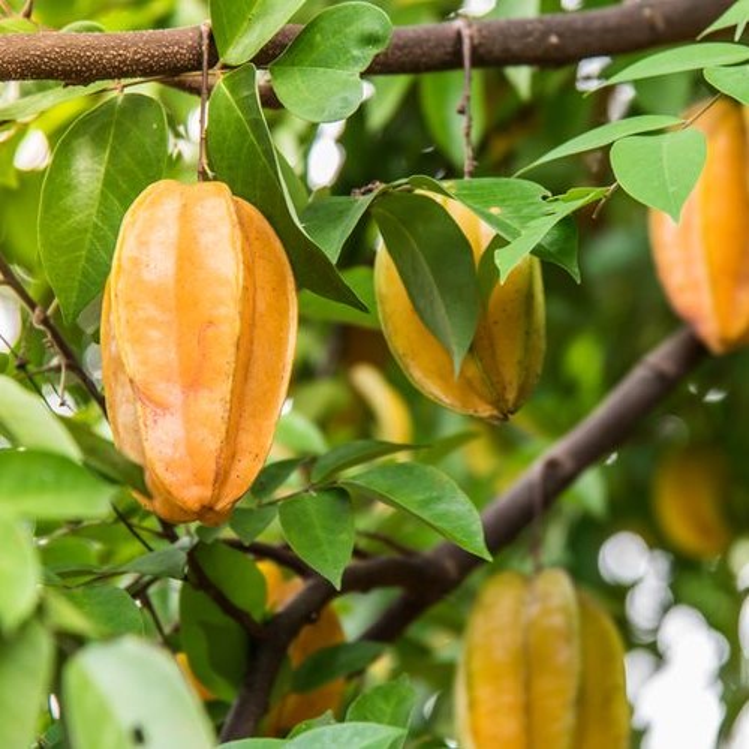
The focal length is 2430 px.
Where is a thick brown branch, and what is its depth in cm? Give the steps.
Location: (496, 528)
Edges: (222, 734), (703, 352)
Apparent size = √((703 - 222)² + (734 - 352)²) = 614 px
Real size ≈ 27.1 cm
Distance from the camera = focal length · real size / apparent size = 2430 · 27.1 / 614 = 107.3 cm
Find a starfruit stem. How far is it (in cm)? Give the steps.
Location: (466, 95)
Edges: (463, 15), (468, 179)
Apparent size = √((468 - 463)² + (179 - 15)²) = 164 px
Real size ≈ 6.1 cm
Distance from the camera = focal length · real size / apparent size = 2430 · 6.1 / 164 = 90.4 cm
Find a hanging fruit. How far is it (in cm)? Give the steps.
Location: (195, 345)
Edges: (195, 519), (201, 183)
Apparent size = √((201 - 195)² + (519 - 183)²) = 336 px
Real size ≈ 10.0 cm
Distance from the camera = focal length · real size / apparent size = 2430 · 10.0 / 336 = 72.3 cm
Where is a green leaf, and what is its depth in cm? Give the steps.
Location: (265, 179)
Edges: (217, 86), (358, 307)
Apparent size = √((358 - 217)² + (307 - 86)²) = 262 px
Real size ≈ 8.3 cm
Distance from the camera = focal length · real size / apparent size = 2430 · 8.3 / 262 = 77.0 cm
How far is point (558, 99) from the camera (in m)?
1.235
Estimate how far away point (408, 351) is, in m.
0.841
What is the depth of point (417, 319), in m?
0.836
